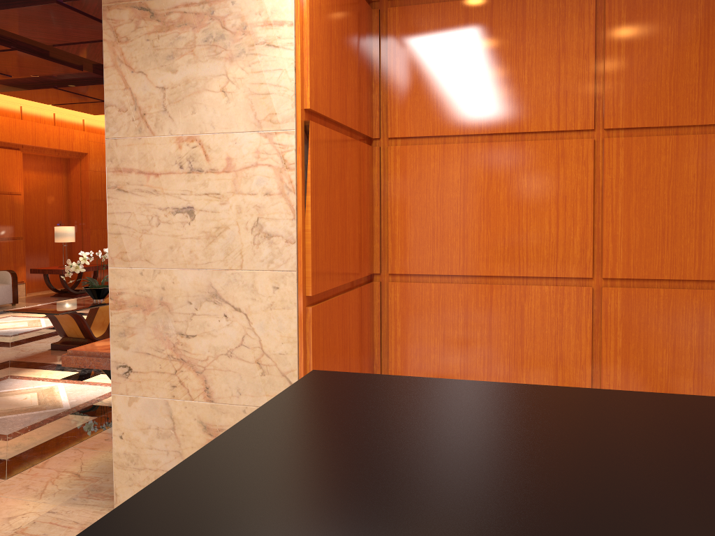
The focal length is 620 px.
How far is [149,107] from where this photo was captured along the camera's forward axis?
278 centimetres

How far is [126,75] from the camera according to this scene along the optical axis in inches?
111

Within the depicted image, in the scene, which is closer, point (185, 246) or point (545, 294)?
point (185, 246)

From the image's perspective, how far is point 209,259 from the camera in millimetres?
2736

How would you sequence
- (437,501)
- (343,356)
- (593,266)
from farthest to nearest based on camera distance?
1. (593,266)
2. (343,356)
3. (437,501)

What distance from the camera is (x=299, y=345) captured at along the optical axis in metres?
2.64

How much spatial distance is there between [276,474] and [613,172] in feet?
10.0

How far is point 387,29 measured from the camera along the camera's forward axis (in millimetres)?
3599

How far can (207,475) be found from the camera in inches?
26.9

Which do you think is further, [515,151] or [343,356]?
[515,151]

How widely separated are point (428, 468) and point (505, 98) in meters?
3.03

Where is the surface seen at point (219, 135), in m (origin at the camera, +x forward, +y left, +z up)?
(2.70, 0.60, 0.47)

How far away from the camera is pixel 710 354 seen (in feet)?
10.5

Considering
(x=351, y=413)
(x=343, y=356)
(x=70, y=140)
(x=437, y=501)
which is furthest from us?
(x=70, y=140)

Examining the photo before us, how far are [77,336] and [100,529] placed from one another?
6.84 m

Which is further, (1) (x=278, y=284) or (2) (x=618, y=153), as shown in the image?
(2) (x=618, y=153)

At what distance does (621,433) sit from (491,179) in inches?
109

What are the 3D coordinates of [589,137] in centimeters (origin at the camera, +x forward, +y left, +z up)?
(334, -125, 57)

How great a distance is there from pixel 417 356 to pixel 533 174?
124 cm

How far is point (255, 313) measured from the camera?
8.81 ft

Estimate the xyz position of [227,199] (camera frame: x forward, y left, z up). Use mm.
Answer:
(2699, 565, 189)

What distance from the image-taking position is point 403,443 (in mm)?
775

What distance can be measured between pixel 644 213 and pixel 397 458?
9.72 ft
